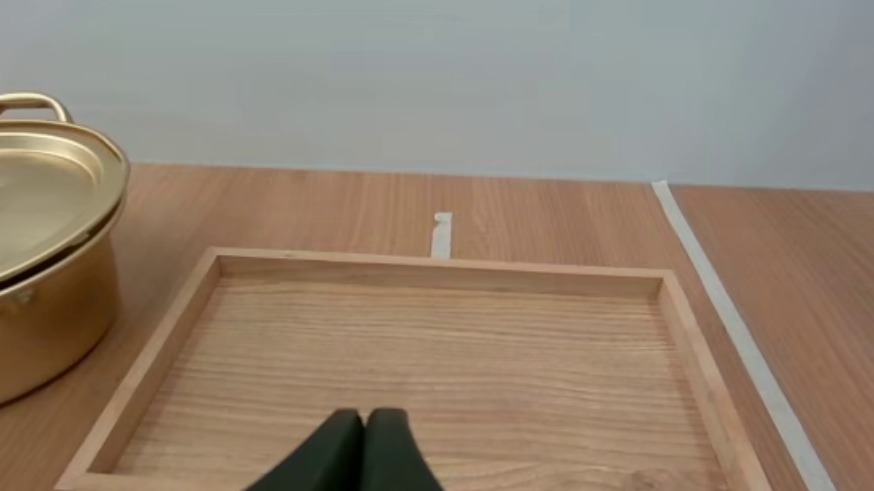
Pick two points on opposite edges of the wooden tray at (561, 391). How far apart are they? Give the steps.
Real size ≈ 25.8 cm
Opposite edges: (119, 389), (740, 423)
Apparent size = √((740 - 119)² + (423 - 389)²) = 622 px
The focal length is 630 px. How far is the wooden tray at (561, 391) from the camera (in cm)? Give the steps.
Depth = focal length · real size / apparent size = 630 · 25.8 / 622 = 26.1 cm
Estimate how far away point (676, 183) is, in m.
0.479
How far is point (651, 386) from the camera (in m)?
0.293
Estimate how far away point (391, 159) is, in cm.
47.7
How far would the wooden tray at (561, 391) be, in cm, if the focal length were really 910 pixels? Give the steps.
Depth = focal length · real size / apparent size = 910 · 25.8 / 622 = 37.7 cm
